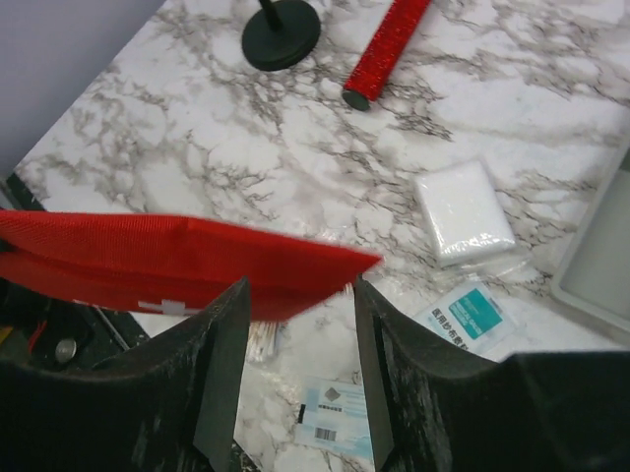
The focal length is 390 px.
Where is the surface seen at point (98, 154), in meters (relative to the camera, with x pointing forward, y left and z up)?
(0.566, 0.323, 0.123)

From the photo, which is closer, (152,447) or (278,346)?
(152,447)

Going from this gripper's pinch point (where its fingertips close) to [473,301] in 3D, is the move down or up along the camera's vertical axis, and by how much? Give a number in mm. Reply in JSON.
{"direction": "down", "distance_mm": 38}

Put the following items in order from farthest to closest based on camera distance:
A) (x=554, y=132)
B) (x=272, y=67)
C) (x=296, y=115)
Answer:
(x=272, y=67)
(x=296, y=115)
(x=554, y=132)

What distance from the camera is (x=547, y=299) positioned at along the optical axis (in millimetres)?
334

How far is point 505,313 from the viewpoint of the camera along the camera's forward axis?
34.0 centimetres

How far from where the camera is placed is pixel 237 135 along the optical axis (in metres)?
0.499

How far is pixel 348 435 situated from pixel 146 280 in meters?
0.256

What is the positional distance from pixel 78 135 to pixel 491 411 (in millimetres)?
701

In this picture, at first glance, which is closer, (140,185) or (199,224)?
(199,224)

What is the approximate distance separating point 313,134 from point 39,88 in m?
0.471

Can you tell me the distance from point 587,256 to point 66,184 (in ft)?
2.157

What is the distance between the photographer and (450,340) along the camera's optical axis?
34.4 cm

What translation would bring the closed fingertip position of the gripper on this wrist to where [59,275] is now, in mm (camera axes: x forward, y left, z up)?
(18, 106, 3)

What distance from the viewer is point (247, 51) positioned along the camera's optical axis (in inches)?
20.65

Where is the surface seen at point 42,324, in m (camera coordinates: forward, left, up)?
(0.478, 0.344, -0.109)

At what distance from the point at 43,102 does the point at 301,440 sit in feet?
2.129

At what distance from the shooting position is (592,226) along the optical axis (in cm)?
34.2

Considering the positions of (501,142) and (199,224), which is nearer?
(199,224)

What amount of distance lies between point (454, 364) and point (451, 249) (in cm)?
29.6

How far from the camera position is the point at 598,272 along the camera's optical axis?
0.328 metres

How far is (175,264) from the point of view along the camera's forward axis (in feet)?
0.545

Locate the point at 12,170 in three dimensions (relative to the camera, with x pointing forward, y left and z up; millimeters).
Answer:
(641, 513, 113)

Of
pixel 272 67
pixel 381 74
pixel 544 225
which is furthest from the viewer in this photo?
pixel 272 67

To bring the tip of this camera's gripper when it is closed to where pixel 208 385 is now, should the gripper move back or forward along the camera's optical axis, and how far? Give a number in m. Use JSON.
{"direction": "back", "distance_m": 0.058}

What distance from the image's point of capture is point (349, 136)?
0.449 m

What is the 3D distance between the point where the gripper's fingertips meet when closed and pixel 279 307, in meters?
0.050
